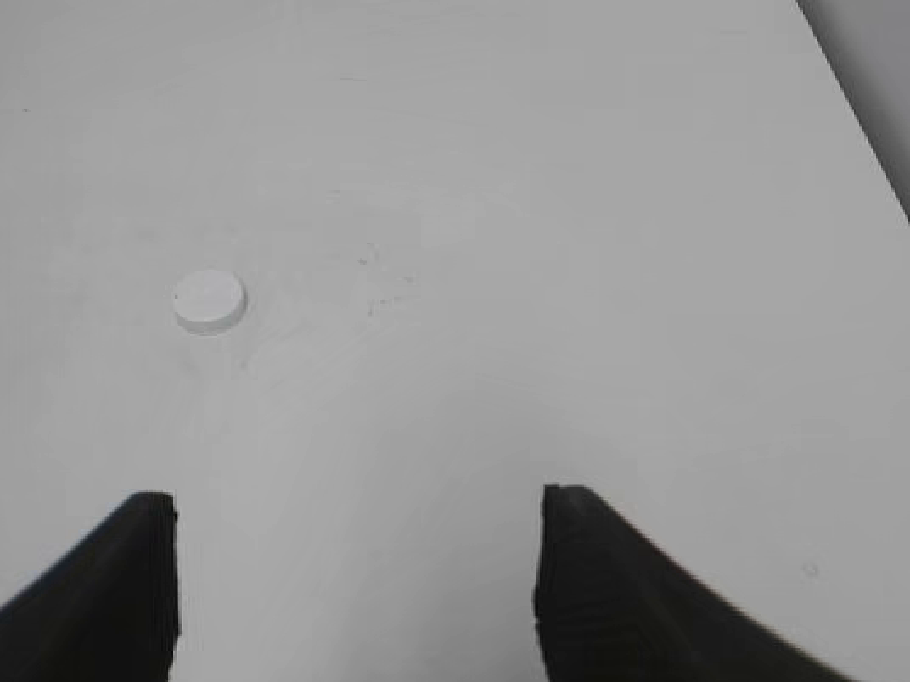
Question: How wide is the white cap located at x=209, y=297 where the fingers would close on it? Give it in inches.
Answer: 1.6

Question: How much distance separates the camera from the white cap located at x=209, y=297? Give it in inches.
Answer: 18.2

